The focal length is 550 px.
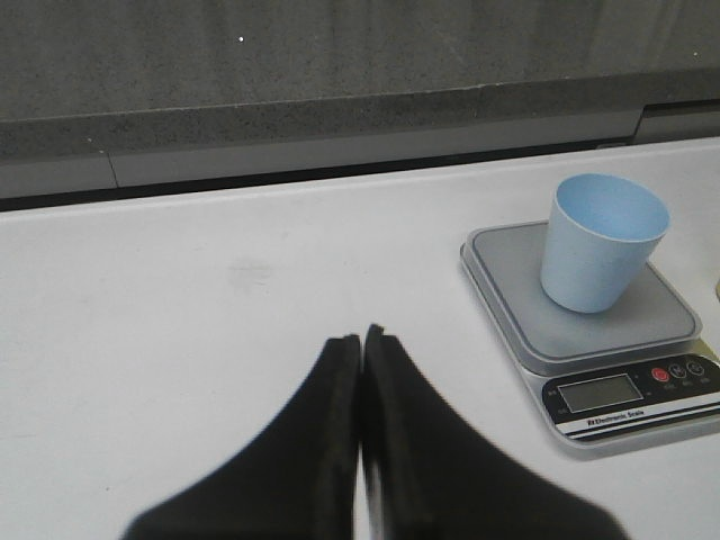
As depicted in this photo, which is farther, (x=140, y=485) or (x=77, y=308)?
(x=77, y=308)

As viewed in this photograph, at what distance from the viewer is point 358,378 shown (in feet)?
0.360

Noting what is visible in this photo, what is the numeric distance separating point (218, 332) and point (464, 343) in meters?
0.195

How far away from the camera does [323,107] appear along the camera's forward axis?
0.544 meters

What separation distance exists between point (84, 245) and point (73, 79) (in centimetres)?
17.4

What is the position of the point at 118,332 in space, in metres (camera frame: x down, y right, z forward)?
(0.069, -0.191, 0.437)

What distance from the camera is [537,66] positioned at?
0.605 m

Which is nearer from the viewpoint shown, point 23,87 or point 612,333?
point 612,333

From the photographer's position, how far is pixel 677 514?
0.341 meters

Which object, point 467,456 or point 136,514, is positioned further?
point 136,514

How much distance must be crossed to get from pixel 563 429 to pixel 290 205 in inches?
13.02

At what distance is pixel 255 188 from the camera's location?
0.587 metres

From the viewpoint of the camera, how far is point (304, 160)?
0.592 meters

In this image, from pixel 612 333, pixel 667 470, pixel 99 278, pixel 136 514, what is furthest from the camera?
pixel 99 278

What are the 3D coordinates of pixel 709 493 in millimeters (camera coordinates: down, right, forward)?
(158, 221, 352)

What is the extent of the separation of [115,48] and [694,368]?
2.078ft

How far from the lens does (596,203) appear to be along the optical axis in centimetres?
40.6

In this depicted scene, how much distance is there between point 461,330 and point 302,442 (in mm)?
386

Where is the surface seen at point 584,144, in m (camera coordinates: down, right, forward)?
(-0.121, 0.269, 0.669)

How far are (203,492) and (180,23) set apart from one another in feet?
2.338

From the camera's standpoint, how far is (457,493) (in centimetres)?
6.3

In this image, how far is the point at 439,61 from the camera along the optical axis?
24.06 inches

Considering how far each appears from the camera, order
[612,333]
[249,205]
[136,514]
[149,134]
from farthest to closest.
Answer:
[249,205]
[149,134]
[612,333]
[136,514]
